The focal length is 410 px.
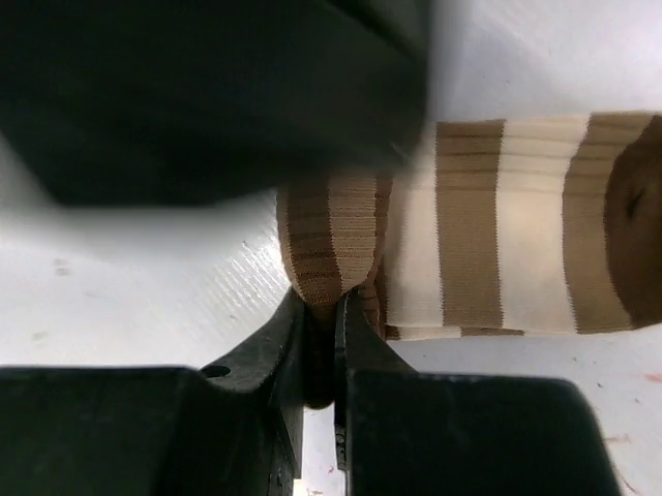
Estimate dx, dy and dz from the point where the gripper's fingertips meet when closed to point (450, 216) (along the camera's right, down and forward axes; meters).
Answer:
(0.046, -0.029, 0.000)

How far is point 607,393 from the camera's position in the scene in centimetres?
14.9

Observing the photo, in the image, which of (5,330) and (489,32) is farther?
(5,330)

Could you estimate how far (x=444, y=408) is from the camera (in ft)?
0.105

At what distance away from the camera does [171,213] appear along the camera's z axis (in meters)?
0.185

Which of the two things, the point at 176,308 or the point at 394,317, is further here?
the point at 176,308

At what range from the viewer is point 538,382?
3.4 cm

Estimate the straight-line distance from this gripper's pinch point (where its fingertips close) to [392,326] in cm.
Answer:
2.9

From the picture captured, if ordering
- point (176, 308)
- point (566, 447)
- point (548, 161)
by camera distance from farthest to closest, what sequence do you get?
point (176, 308) > point (548, 161) > point (566, 447)

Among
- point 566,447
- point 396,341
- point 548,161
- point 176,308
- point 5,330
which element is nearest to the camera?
point 566,447

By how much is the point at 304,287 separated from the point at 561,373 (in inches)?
4.07

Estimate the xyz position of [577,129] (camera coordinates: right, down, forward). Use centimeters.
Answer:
(8.0, -3.9, 13.5)

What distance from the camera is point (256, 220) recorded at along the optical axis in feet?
0.576

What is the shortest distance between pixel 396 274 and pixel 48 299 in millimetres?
182

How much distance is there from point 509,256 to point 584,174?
0.037m

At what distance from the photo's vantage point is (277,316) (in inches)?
4.40

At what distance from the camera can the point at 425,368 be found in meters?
0.164

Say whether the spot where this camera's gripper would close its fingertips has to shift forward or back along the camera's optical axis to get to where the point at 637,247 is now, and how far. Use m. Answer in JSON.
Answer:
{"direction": "back", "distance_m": 0.019}

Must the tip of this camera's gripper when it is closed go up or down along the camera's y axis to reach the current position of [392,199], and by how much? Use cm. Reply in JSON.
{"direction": "up", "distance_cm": 3.6}

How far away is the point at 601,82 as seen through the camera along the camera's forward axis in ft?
0.457

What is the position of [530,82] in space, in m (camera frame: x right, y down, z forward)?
(0.068, -0.059, 0.145)

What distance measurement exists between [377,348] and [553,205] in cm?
9.2

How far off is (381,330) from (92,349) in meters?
0.152

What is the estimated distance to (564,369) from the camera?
0.497 feet

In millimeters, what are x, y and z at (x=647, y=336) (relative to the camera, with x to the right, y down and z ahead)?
(110, 32, 144)

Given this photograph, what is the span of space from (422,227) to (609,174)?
0.208ft

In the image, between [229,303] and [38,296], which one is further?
[38,296]
